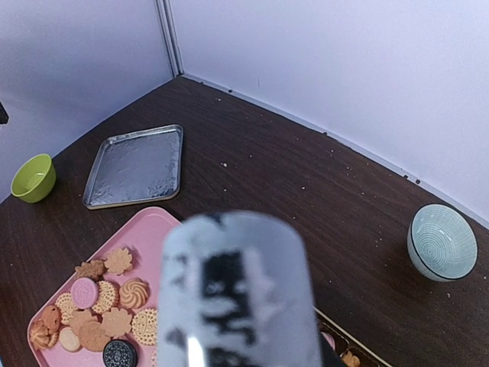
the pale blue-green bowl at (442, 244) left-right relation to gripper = right
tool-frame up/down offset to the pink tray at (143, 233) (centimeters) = down: 13
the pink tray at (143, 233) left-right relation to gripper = left
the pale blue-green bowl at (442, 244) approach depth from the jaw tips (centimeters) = 17
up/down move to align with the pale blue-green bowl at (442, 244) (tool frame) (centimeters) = down: 11
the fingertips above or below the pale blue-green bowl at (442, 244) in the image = below
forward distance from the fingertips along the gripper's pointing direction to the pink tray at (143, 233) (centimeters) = 23
